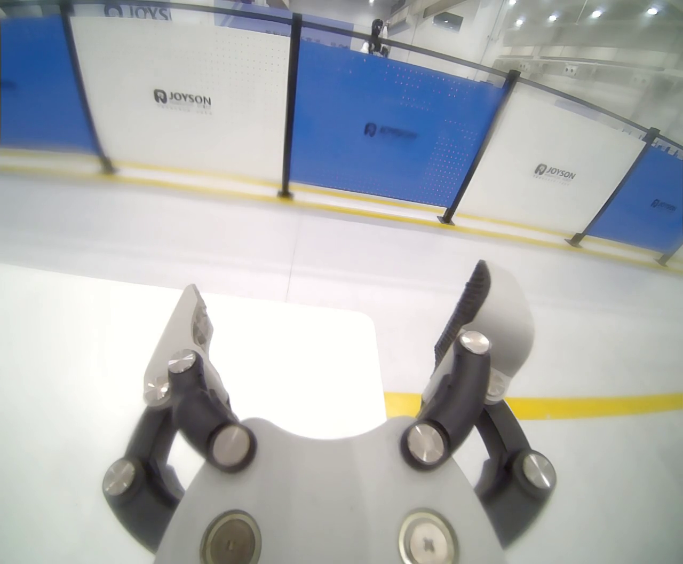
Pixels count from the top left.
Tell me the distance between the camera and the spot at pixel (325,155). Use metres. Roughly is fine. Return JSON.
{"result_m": 2.0}
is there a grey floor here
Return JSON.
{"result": true}
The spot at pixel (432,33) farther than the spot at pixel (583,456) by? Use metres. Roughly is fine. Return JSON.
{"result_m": 0.7}
